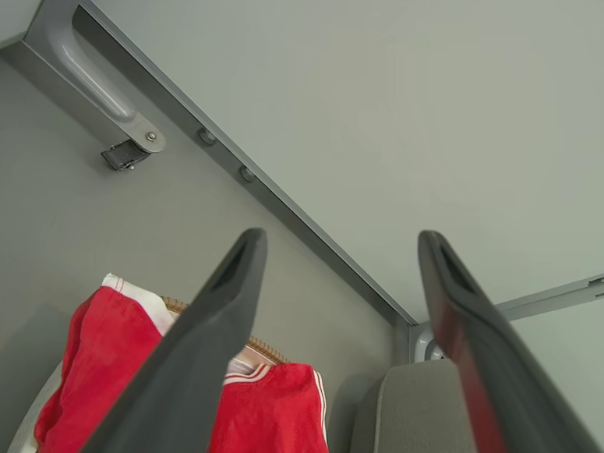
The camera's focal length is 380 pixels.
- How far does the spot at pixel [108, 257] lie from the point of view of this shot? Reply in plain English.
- Somewhere near 52.7 centimetres.
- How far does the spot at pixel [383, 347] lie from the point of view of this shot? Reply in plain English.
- Somewhere near 90.5 centimetres.
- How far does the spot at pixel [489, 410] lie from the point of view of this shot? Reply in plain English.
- Somewhere near 6.3 centimetres.
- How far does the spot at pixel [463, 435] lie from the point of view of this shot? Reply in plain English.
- Somewhere near 51.0 centimetres.
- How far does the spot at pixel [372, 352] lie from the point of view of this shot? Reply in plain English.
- Somewhere near 86.9 centimetres.
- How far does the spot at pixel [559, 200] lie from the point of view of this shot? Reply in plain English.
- Somewhere near 60.6 centimetres.
